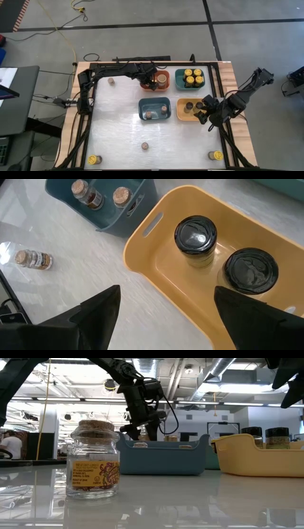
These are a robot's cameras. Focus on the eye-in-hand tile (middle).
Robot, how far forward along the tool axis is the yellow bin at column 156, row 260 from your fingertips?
Roughly 0.164 metres.
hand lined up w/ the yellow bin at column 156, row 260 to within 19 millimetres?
No.
